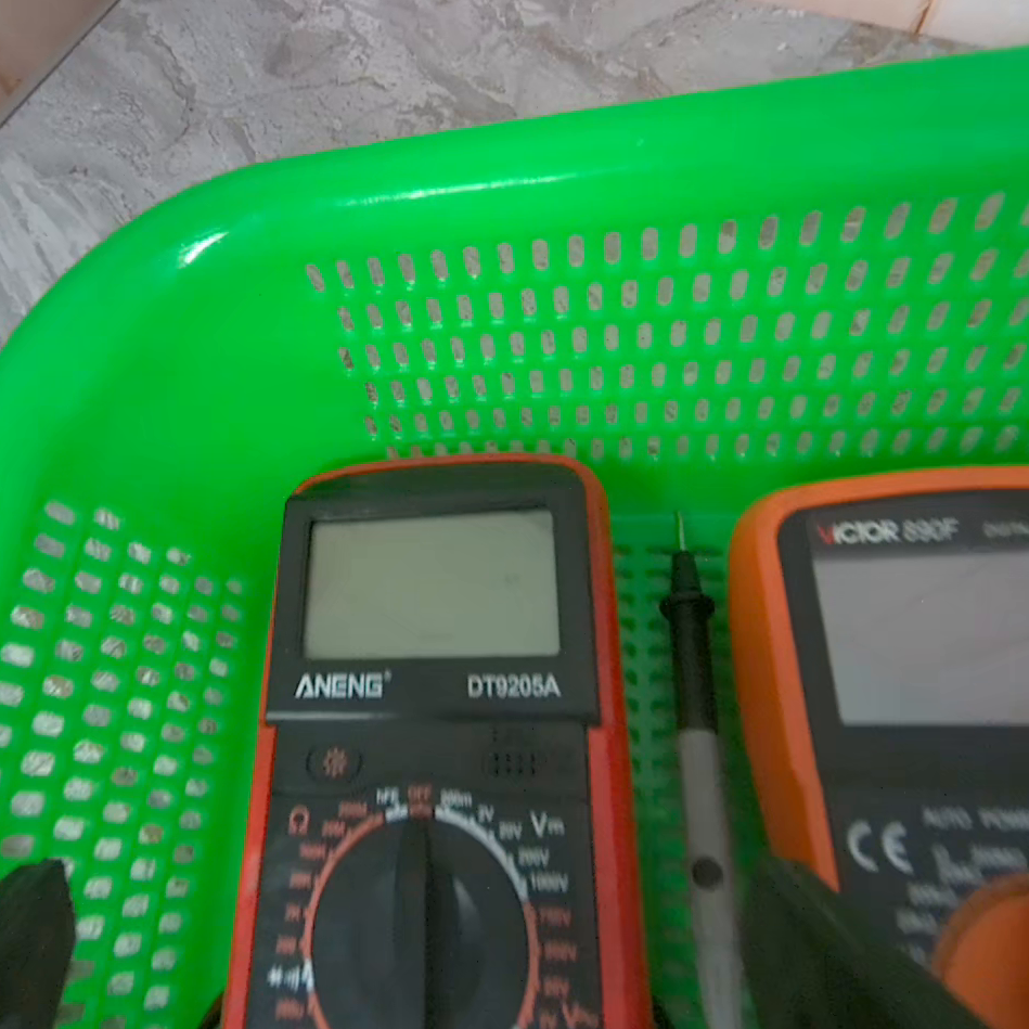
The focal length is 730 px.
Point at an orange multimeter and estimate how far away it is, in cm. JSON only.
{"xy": [1014, 742], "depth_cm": 12.7}
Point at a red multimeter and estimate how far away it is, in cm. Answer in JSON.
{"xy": [436, 954], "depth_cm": 14.3}
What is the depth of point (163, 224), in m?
0.153
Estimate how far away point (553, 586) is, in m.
0.167
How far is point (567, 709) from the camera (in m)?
0.155
